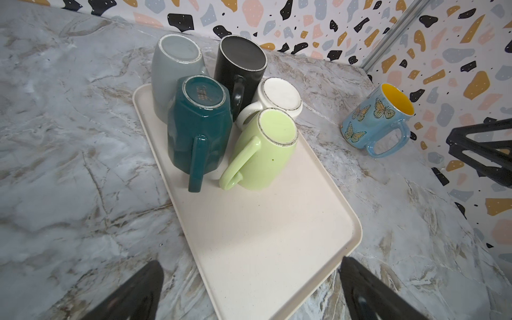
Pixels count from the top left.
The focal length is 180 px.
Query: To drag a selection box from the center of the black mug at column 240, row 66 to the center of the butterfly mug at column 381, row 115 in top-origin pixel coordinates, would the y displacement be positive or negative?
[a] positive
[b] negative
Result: a
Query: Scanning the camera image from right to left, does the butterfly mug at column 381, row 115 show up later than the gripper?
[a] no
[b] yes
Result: a
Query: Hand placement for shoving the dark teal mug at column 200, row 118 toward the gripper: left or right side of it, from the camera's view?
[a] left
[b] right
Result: a
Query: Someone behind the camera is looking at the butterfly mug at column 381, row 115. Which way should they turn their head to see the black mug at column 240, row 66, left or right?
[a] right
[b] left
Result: b
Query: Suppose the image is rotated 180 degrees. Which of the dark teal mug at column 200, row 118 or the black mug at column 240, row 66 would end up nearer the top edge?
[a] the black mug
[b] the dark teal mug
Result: b
